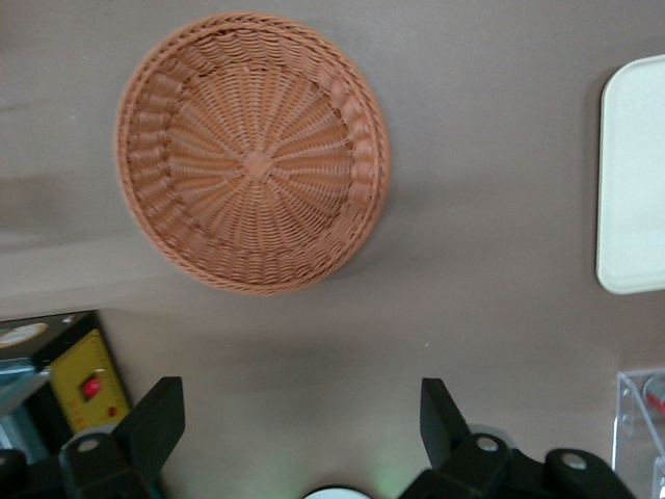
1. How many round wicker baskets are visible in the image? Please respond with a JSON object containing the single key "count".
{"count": 1}
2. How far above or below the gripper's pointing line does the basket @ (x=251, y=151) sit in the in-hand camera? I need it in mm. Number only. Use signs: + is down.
-120
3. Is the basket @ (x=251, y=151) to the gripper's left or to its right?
left
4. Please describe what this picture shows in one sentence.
A round woven basket rests on a grey surface near a white rounded-corner object, a black and yellow device and a clear container, with black gripper parts visible along the lower edge.
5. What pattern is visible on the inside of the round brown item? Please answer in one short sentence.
It has a woven pattern with ribs radiating outward from the centre.
